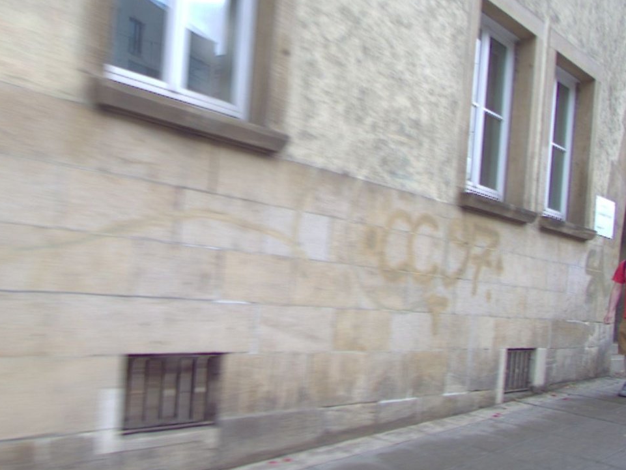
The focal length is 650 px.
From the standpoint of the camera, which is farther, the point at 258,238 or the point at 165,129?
the point at 258,238

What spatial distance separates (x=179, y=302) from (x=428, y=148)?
284 cm

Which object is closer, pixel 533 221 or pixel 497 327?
pixel 497 327

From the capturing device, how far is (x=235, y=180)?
3.98 meters

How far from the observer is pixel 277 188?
4250 millimetres

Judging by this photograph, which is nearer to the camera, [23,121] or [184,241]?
[23,121]

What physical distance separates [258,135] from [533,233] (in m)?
4.20

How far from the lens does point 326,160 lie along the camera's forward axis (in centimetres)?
461

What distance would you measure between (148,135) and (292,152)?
1.17m

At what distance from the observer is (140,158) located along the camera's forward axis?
134 inches

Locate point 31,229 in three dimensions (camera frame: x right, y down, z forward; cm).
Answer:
(-134, -3, 292)

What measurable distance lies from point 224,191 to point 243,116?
0.67m

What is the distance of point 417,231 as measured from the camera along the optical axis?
554cm

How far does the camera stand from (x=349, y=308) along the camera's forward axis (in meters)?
4.87

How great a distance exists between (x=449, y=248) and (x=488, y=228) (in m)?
0.73

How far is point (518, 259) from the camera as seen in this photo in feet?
22.9

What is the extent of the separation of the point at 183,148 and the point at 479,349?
154 inches

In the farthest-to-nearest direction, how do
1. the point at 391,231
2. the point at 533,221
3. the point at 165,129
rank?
the point at 533,221, the point at 391,231, the point at 165,129

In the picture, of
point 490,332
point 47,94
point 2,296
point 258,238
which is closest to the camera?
point 2,296

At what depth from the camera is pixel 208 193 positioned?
3821mm

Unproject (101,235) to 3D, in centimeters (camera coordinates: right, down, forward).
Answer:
(-109, 0, 324)

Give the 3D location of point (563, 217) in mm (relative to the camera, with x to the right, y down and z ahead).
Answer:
(2917, -182, 8450)

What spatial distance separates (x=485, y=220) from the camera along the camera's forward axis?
645cm
